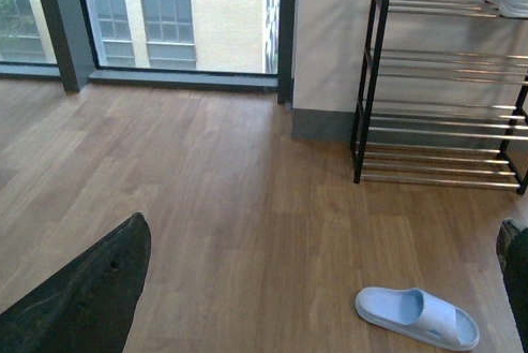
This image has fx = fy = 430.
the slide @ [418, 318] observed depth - 747 millimetres
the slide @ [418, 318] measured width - 81 millimetres
